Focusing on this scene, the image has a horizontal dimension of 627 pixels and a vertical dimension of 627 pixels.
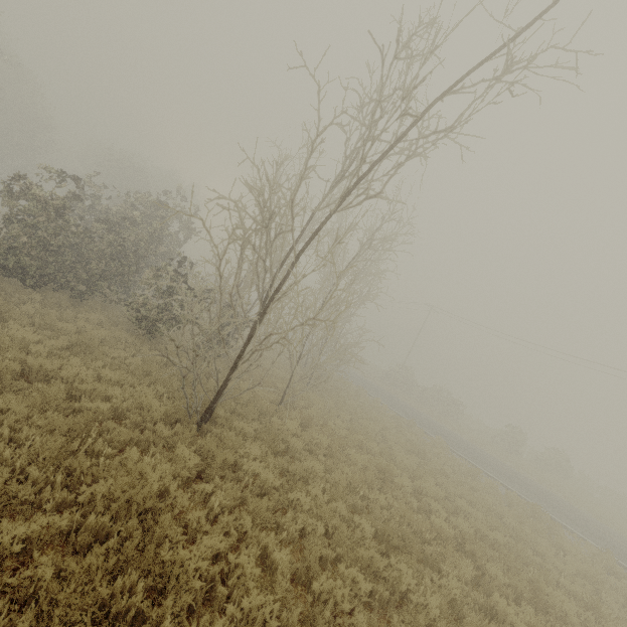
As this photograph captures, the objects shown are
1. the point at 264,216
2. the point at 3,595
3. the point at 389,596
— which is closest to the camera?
the point at 3,595

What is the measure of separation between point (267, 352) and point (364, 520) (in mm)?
16035

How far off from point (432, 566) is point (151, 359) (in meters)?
9.70

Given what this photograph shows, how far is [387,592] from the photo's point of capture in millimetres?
5608

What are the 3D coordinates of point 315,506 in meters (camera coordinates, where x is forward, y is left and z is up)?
(7.06, -0.05, -4.24)

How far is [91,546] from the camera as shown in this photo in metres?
4.28

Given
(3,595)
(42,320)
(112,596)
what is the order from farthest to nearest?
(42,320) → (112,596) → (3,595)

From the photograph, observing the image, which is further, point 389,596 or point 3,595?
point 389,596

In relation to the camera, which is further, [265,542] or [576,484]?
[576,484]

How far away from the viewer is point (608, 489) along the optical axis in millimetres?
28268

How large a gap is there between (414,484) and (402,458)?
74.3 inches

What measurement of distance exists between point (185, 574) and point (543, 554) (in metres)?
12.1

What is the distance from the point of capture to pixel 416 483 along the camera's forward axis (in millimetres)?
10844

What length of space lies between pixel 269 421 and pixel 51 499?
691cm

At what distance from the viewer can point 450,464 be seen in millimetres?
15754

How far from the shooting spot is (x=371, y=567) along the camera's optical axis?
595cm

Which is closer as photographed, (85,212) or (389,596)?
(389,596)

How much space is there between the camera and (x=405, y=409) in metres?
27.2

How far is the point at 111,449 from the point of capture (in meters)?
6.01
